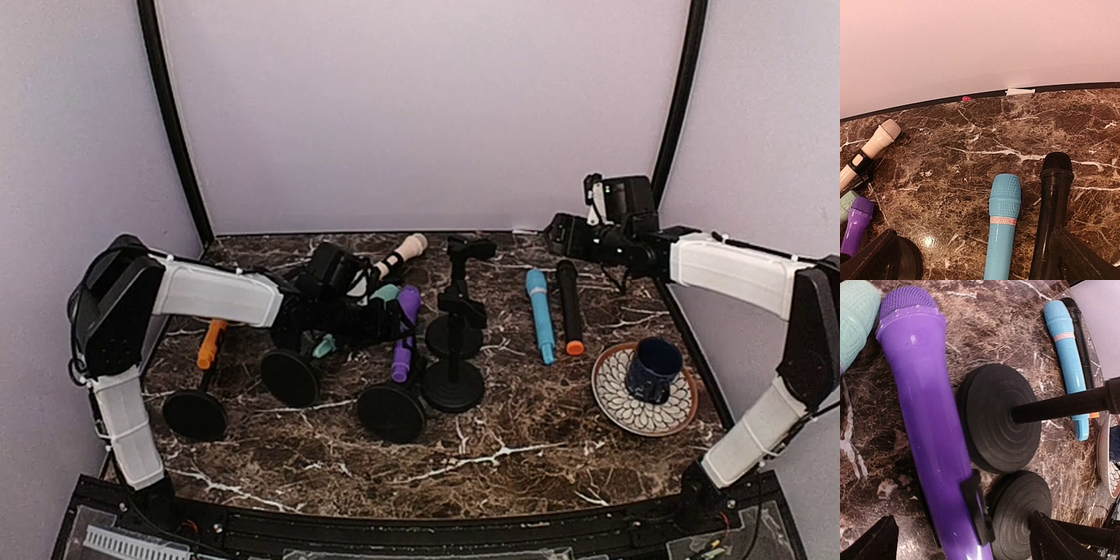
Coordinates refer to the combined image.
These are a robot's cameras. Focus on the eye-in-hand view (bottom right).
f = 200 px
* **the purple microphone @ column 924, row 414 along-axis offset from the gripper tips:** 0.038 m
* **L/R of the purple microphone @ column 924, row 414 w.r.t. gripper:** Left
